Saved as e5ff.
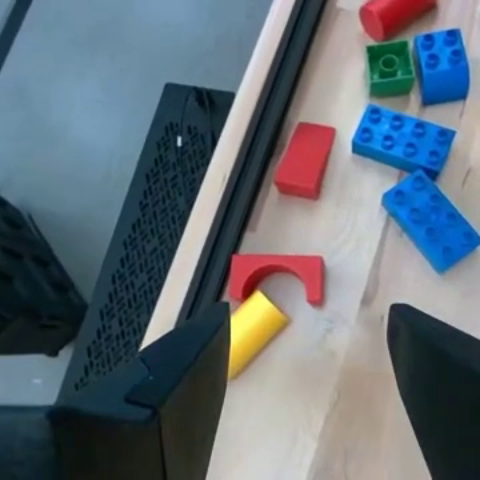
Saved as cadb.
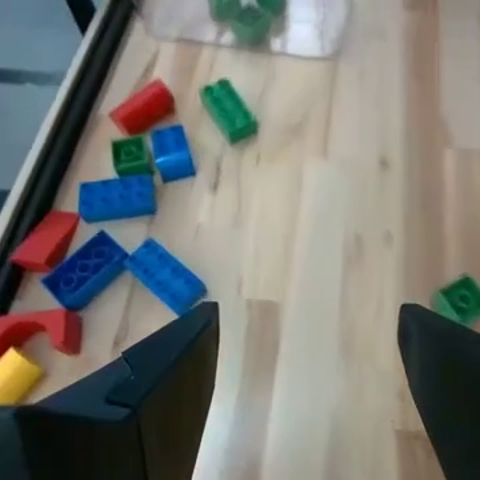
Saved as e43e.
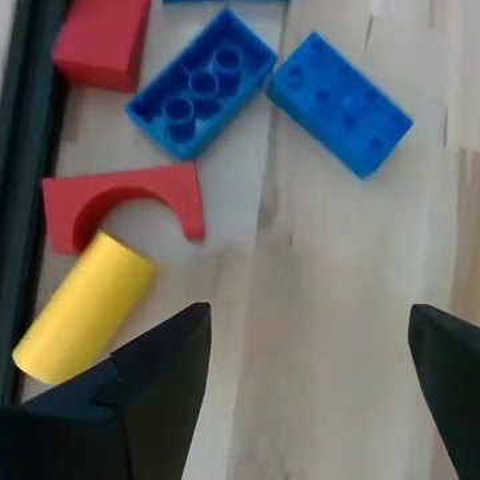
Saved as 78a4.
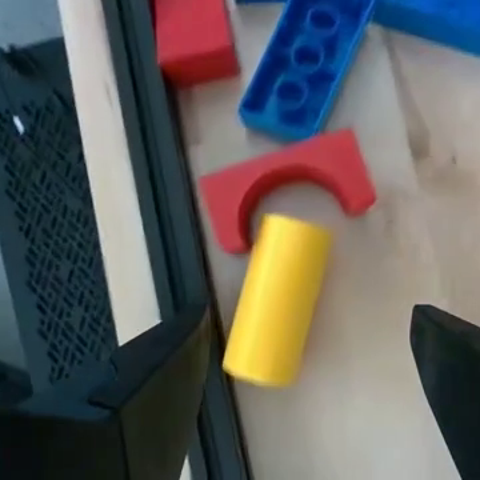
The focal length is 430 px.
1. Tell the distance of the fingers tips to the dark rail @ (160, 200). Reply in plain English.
The distance from the fingertips to the dark rail @ (160, 200) is 3.6 in.
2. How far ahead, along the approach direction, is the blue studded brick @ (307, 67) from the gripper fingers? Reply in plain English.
The remaining forward travel before the fingers are even with the blue studded brick @ (307, 67) is 3.4 in.
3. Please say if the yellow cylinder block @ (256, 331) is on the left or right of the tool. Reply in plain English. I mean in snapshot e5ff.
Relative to the gripper, the yellow cylinder block @ (256, 331) is on the left.
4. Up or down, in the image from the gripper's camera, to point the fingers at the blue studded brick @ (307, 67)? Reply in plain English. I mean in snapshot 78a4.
To face the blue studded brick @ (307, 67) head-on, the arm should shift in its camera frame up.
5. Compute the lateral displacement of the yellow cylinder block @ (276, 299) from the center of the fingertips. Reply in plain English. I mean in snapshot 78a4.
Laterally, the yellow cylinder block @ (276, 299) lies away from the gripper tips by 0.3 in left.
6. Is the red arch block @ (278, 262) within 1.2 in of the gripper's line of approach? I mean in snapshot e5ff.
No
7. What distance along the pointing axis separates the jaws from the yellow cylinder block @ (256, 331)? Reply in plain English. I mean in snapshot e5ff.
In the gripper's forward direction, the gap from the tips to the yellow cylinder block @ (256, 331) measures 5.8 in.
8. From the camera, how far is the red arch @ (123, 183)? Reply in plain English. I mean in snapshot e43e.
The image puts the red arch @ (123, 183) at a depth of 6.7 in.
